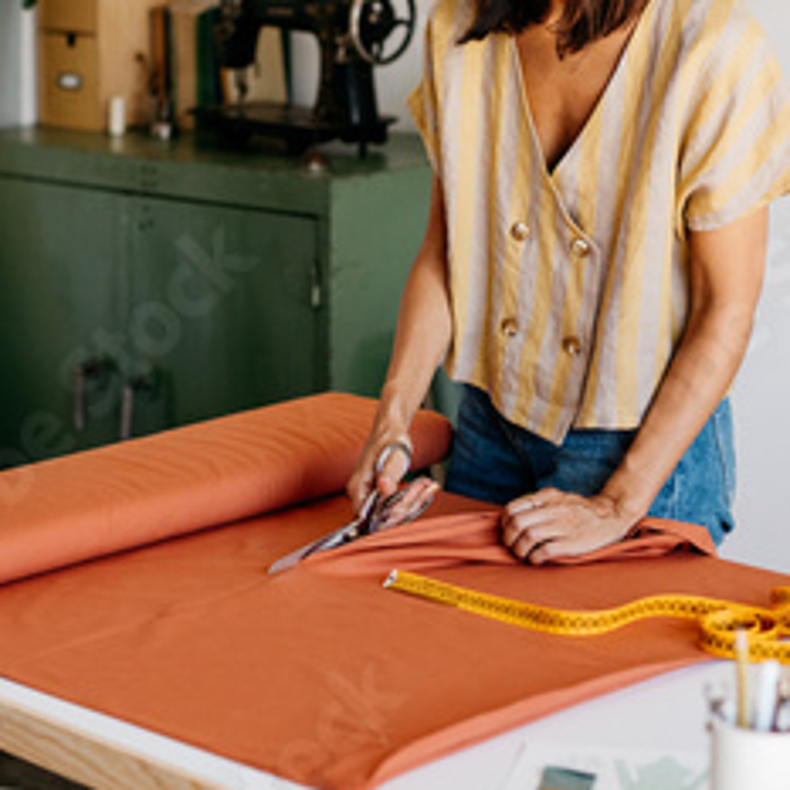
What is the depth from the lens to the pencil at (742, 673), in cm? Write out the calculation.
Edges: (741, 629), (741, 728)
True size across the view ≈ 6.5 cm
Size in the image = 728 - 629 = 99 px
Focal length ≈ 1990 px
Distance = focal length * true size / size in the image = 1990 * 6.5 / 99 = 130.7 cm
